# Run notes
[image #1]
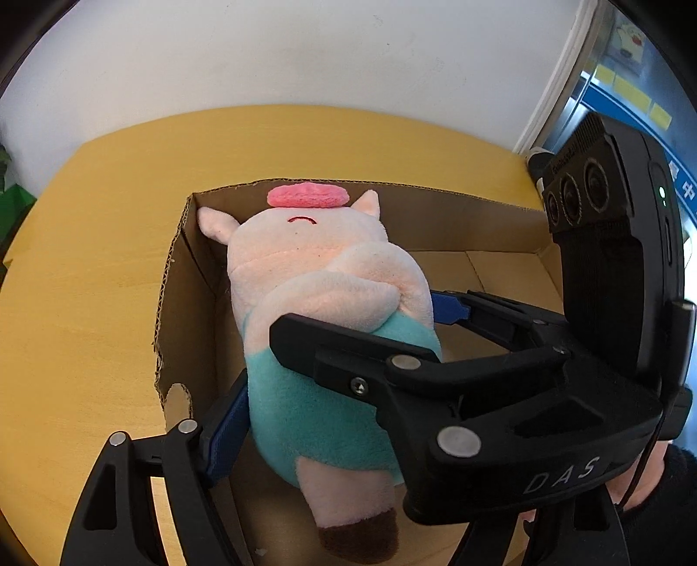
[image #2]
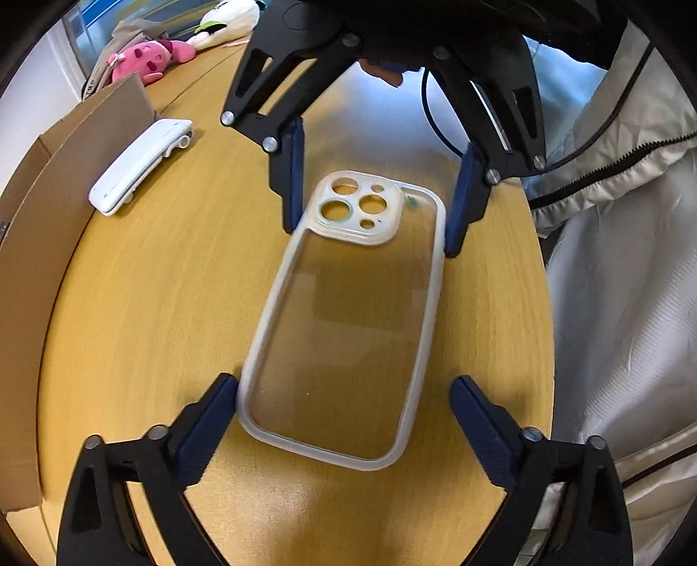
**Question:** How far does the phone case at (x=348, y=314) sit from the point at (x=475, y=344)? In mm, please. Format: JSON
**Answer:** {"estimate_mm": 69}

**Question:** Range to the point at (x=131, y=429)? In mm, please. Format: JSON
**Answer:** {"estimate_mm": 107}

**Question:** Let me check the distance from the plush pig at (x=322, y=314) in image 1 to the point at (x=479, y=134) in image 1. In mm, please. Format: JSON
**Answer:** {"estimate_mm": 876}

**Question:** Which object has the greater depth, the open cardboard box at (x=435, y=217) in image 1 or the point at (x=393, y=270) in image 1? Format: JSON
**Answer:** {"estimate": "open cardboard box at (x=435, y=217) in image 1"}

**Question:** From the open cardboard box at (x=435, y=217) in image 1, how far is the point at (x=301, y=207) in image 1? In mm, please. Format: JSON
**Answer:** {"estimate_mm": 156}

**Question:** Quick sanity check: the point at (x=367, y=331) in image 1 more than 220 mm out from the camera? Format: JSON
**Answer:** {"estimate": false}

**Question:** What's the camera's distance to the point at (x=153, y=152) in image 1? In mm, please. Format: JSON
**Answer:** {"estimate_mm": 305}

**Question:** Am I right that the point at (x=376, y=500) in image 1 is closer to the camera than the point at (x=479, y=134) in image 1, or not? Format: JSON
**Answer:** {"estimate": true}

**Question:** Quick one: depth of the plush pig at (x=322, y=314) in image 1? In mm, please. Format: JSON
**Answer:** {"estimate_mm": 96}

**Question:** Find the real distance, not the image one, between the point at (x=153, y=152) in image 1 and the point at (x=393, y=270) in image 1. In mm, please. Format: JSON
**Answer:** {"estimate_mm": 450}

